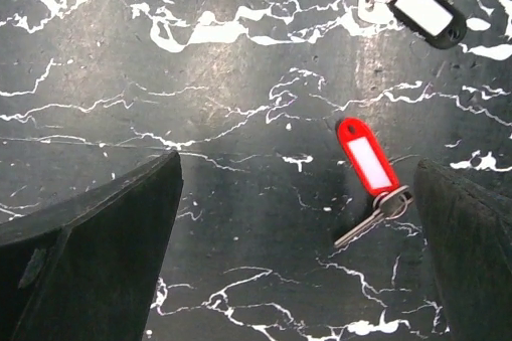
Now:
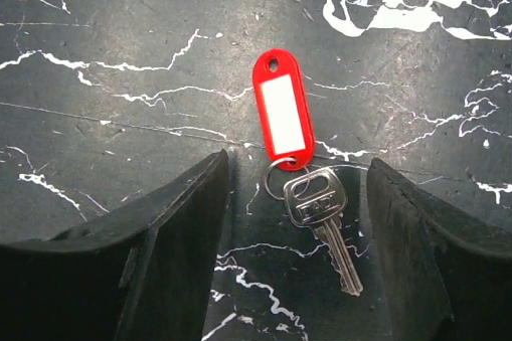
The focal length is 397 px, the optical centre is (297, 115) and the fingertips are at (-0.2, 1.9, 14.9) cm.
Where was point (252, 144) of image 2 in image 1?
[105, 144]
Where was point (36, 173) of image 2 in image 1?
out of view
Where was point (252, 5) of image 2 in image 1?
[94, 34]
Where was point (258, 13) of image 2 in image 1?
[98, 41]
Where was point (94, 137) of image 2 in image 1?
out of view
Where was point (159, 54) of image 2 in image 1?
[24, 81]
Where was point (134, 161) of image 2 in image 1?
[16, 165]
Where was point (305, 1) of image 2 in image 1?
[135, 27]
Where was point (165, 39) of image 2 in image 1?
[28, 69]
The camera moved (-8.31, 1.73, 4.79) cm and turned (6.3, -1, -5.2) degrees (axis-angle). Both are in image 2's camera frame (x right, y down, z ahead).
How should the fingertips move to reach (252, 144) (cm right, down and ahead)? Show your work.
In image 1: (105, 144)
Lens distortion: small
Without the rotation = (105, 144) rotated by (-6.3, 1, 5.2) degrees = (107, 171)
Parallax in x = 107 - 252 = -145 px
Pixels from centre = 107 - 297 = -190 px
Depth = (focal length * move right - pixels from centre * move ahead) / parallax = (397 * (-8.31) - (-190) * 4.79) / (-145) = (-3299.07 - (-910.1)) / (-145) = -2388.97 / (-145) = 16.5 cm
Right of the camera = (x - centre x) * depth / focal length = (252 - 297) * 16.5 / 397 = -1.9 cm
Down from the camera = (y - centre y) * depth / focal length = (144 - 115) * 16.5 / 397 = 1.2 cm
From the fingertips = (right, down, depth) - fingertips = (-1.9, 1.2, 16.5) - (-0.2, 1.9, 14.9) = (-1.7, -0.7, 1.6) cm
Between the fingers? no
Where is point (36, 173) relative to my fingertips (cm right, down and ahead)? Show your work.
In image 1: out of view, so can't triangulate
Estimated depth ≈ 15.8 cm
Right of the camera ≈ -10.6 cm
Down from the camera ≈ 2.4 cm
From the fingertips = (right, down, depth) - fingertips = (-10.6, 2.4, 15.8) - (-0.2, 1.9, 14.9) = (-10.4, 0.5, 0.9) cm
Between the fingers? no
